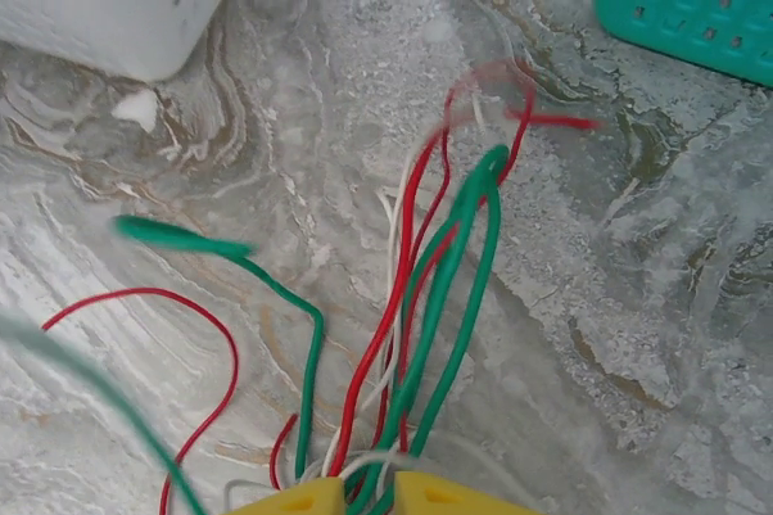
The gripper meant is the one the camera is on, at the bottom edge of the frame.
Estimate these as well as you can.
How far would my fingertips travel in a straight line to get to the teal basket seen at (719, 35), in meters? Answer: It measures 0.182 m.
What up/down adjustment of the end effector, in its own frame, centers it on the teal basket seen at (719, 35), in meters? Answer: Move the gripper 0.083 m up.
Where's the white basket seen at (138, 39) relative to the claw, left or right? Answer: Should be left.
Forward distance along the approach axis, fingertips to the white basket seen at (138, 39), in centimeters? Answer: The white basket seen at (138, 39): 13.3 cm.
